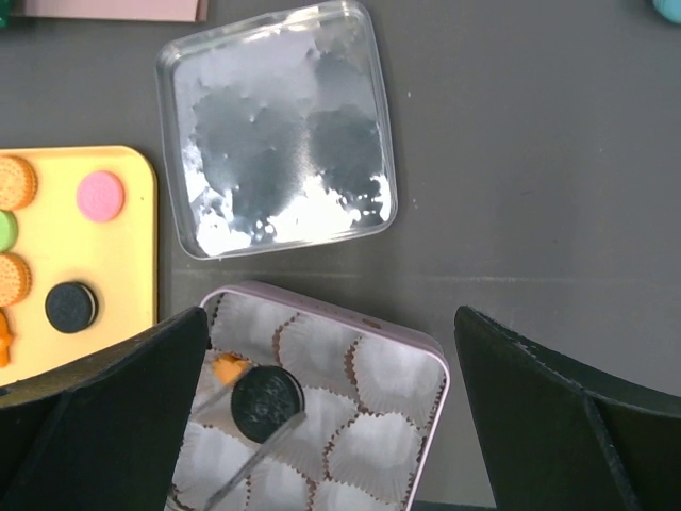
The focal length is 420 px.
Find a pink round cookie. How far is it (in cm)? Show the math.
Position in the image: (100, 196)
Edge pixels: (100, 171), (100, 221)
Span in the image = 221 - 171 = 50 px
Physical span ≈ 4.4 cm
Distance from the camera = focal length × physical span / span in the image = 420 × 4.4 / 50 = 37.0 cm
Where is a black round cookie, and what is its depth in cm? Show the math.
Position in the image: (71, 300)
Edge pixels: (46, 307), (97, 307)
Span in the image = 97 - 46 = 51 px
Physical span ≈ 4.7 cm
Distance from the camera = focal length × physical span / span in the image = 420 × 4.7 / 51 = 38.7 cm
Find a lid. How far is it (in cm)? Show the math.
Position in the image: (278, 146)
Edge pixels: (164, 147), (387, 113)
Span in the image = √((387 - 164)² + (147 - 113)²) = 226 px
Physical span ≈ 19.2 cm
Distance from the camera = focal length × physical span / span in the image = 420 × 19.2 / 226 = 35.7 cm
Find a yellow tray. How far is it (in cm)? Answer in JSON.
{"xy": [110, 256], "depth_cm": 36.9}
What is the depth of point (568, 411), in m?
0.078
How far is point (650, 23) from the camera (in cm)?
29.9
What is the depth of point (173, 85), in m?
0.360
